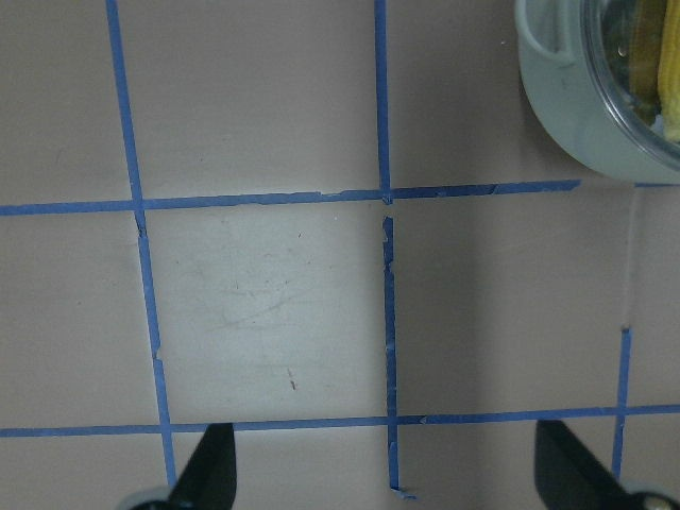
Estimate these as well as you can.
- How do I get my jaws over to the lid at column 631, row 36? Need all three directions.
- 21.5 centimeters to the right; 20.5 centimeters up; 25.7 centimeters forward.
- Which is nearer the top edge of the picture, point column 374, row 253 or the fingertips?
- Point column 374, row 253.
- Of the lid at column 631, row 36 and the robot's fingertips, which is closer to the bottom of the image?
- The robot's fingertips.
